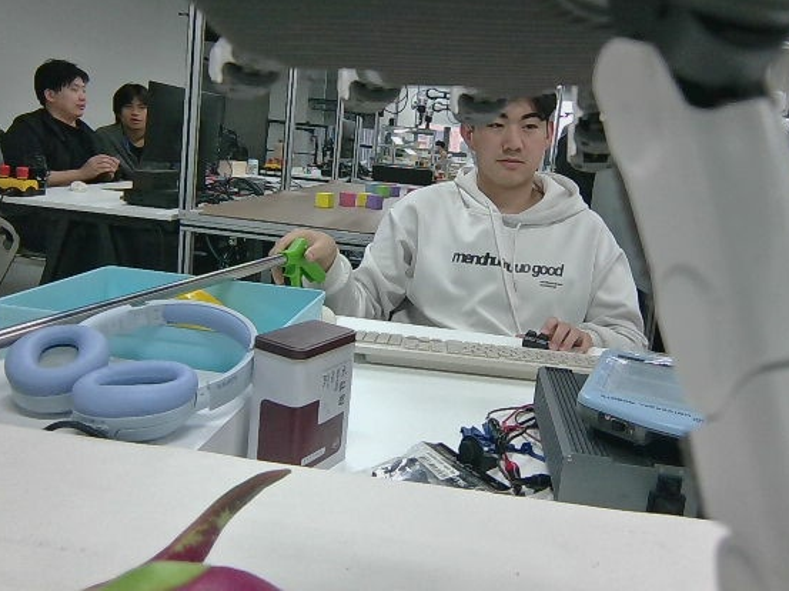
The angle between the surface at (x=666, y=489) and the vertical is 9 degrees.
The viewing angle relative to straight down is 74 degrees.
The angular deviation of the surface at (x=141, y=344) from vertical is 6 degrees.
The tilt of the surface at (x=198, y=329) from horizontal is 87 degrees.
